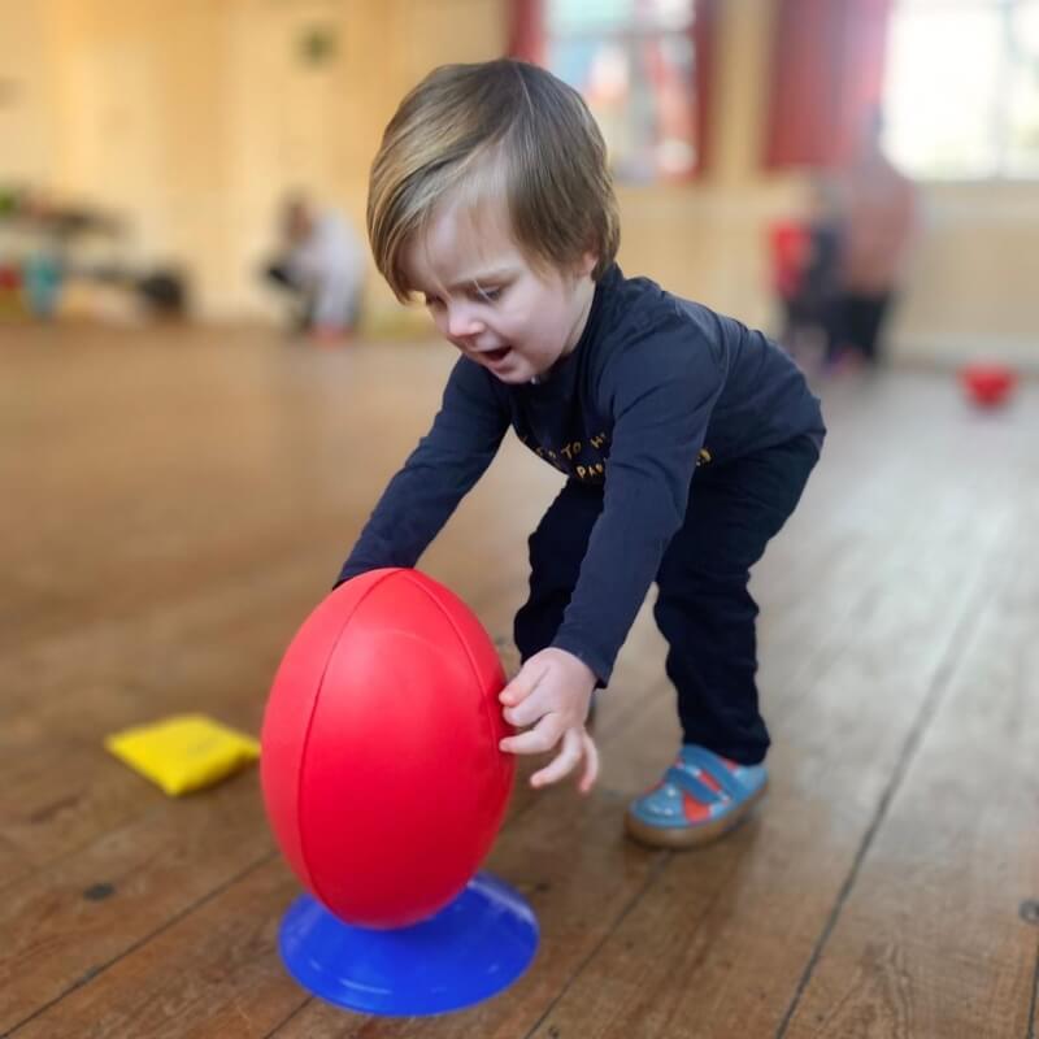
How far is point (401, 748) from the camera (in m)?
0.902
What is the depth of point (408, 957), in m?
1.008
